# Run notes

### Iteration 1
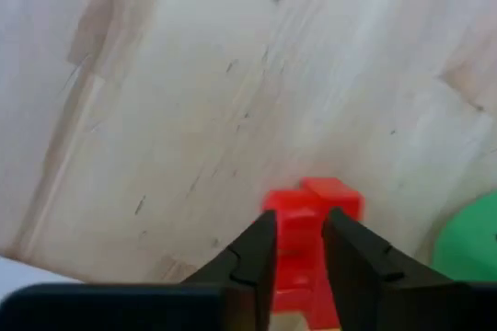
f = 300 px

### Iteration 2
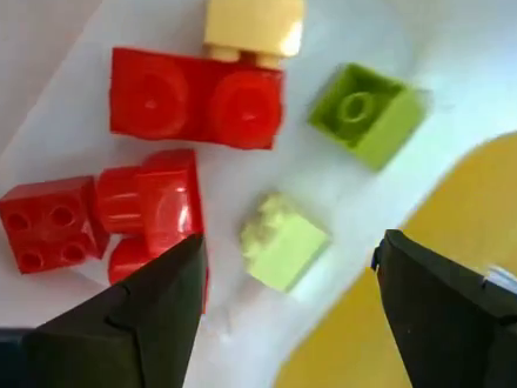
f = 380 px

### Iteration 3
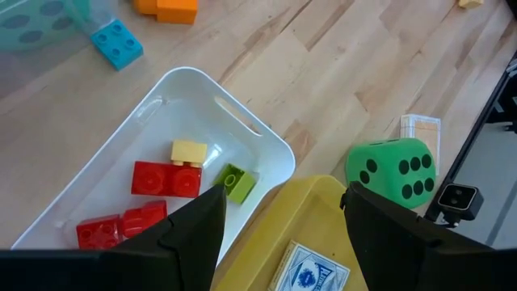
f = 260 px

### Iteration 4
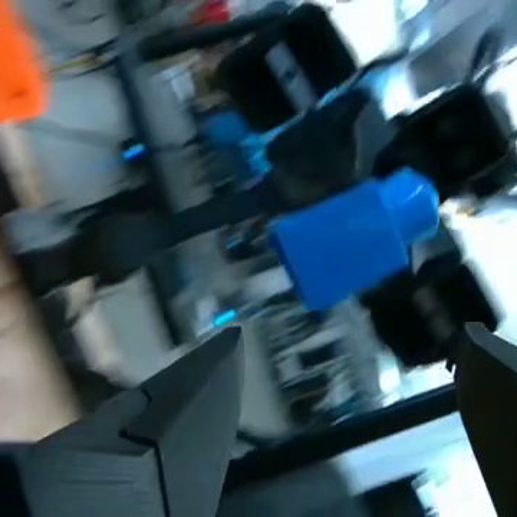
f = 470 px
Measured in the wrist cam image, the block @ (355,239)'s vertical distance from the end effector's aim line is 1.5 centimeters up.
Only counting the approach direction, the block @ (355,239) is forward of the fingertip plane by 3.5 centimeters.
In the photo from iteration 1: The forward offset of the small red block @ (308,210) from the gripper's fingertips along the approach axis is 0.6 centimeters.
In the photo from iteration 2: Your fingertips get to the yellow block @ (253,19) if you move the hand 1.1 centimeters left, 6.3 centimeters up and 3.8 centimeters forward.
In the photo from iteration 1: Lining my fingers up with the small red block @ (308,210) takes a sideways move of 0.4 centimeters right.
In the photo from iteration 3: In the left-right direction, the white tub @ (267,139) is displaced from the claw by 0.5 centimeters left.
